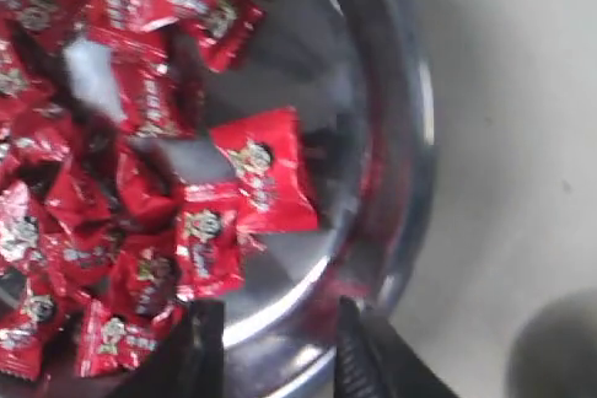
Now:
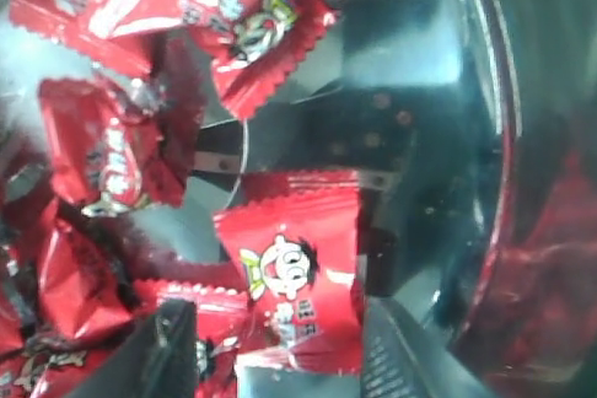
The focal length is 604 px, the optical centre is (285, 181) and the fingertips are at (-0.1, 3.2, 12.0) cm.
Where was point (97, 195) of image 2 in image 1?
[144, 122]
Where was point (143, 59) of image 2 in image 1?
[162, 51]
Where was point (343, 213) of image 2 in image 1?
[283, 125]
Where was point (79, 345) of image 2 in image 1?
[142, 226]
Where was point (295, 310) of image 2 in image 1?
[264, 183]
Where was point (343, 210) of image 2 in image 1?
[283, 123]
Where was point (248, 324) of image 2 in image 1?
[238, 205]
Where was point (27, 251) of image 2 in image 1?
[109, 169]
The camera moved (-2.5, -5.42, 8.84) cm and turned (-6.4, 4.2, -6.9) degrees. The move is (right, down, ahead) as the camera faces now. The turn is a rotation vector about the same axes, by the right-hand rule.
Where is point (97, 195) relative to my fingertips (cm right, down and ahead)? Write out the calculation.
In image 1: (144, 122)
Lens distortion: small
Corrected for the turn = (144, 122) rotated by (6.4, -4.2, 6.9) degrees = (106, 31)
Disparity in y = 31 - 195 = -164 px
Pixels from centre = 31 - 181 = -150 px
Depth = (focal length * move down - pixels from centre * move ahead) / disparity = (604 * (-5.42) - (-150) * 8.84) / (-164) = (-3273.68 - (-1326)) / (-164) = -1947.68 / (-164) = 11.9 cm
Right of the camera = (x - centre x) * depth / focal length = (97 - 285) * 11.9 / 604 = -3.7 cm
Down from the camera = (y - centre y) * depth / focal length = (195 - 181) * 11.9 / 604 = 0.3 cm
Offset = (right, down, depth) - fingertips = (-3.7, 0.3, 11.9) - (-0.1, 3.2, 12.0) = (-3.6, -2.9, -0.1) cm
Would closing now pinch that exact spot? no
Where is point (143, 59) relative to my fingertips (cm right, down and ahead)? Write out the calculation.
In image 1: (162, 51)
Lens distortion: small
Corrected for the turn = (162, 51) rotated by (6.4, -4.2, 6.9) degrees = (132, -42)
Disparity in y = -42 - 59 = -101 px
Pixels from centre = -42 - 181 = -223 px
Depth = (focal length * move down - pixels from centre * move ahead) / disparity = (604 * (-5.42) - (-223) * 8.84) / (-101) = (-3273.68 - (-1971.32)) / (-101) = -1302.36 / (-101) = 12.9 cm
Right of the camera = (x - centre x) * depth / focal length = (143 - 285) * 12.9 / 604 = -3.0 cm
Down from the camera = (y - centre y) * depth / focal length = (59 - 181) * 12.9 / 604 = -2.6 cm
Offset = (right, down, depth) - fingertips = (-3.0, -2.6, 12.9) - (-0.1, 3.2, 12.0) = (-2.9, -5.8, 0.9) cm
Would closing now pinch that exact spot? no
